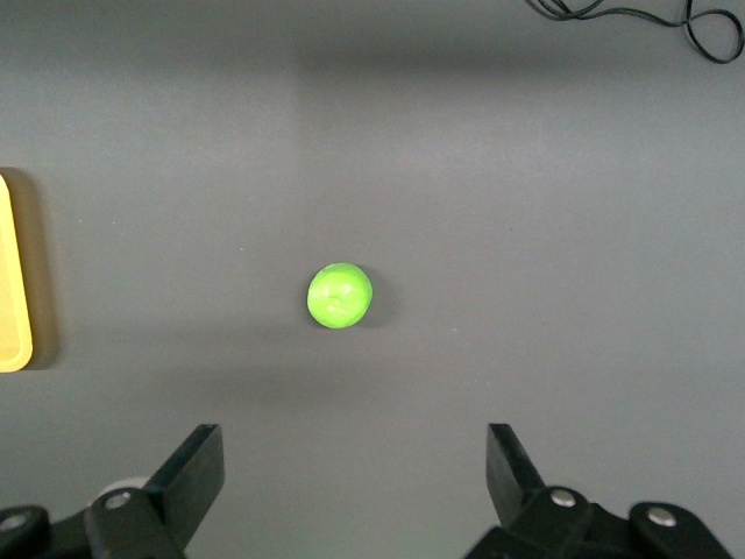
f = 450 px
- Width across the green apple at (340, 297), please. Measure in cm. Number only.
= 8.0
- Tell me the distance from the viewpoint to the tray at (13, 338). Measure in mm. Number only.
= 598
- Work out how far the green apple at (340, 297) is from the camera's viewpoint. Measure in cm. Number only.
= 51.1
